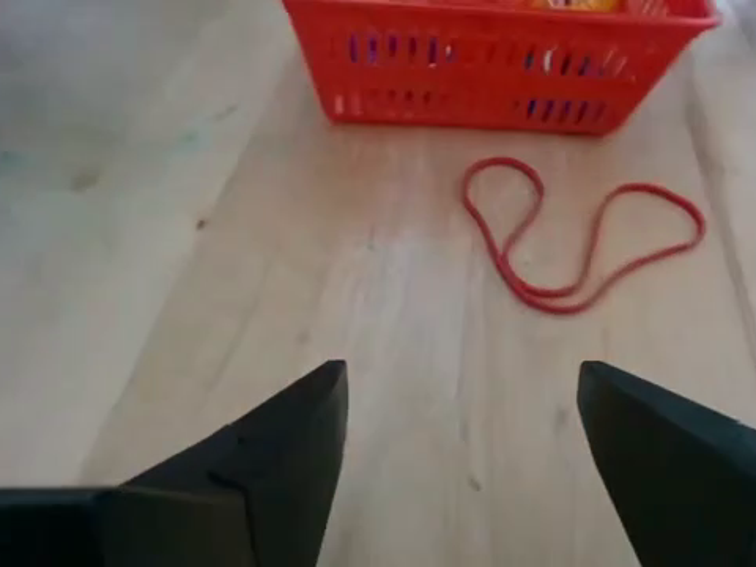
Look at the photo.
planar TCP move to the red basket at pixel x=482, y=63:
Right: 0.013 m, then up: 0.069 m.
